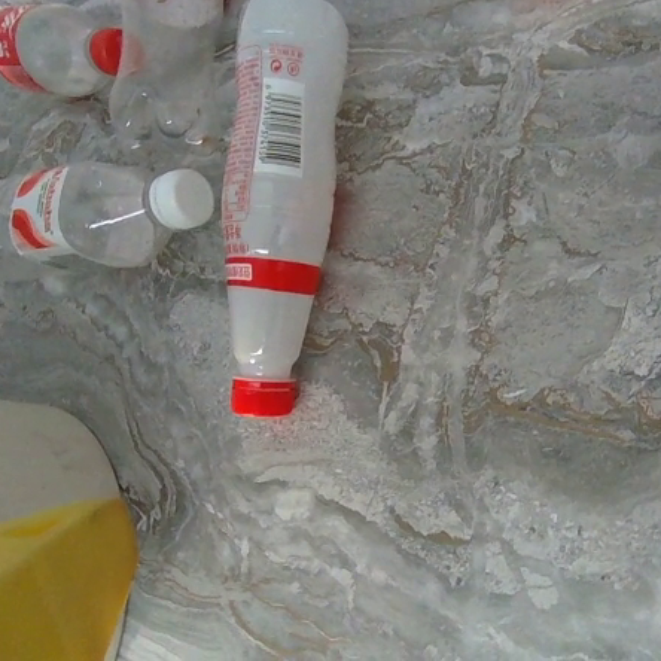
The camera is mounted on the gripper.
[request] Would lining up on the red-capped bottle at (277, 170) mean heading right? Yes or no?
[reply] No.
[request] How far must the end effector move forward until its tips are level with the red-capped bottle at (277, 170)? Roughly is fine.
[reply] Approx. 20 cm.
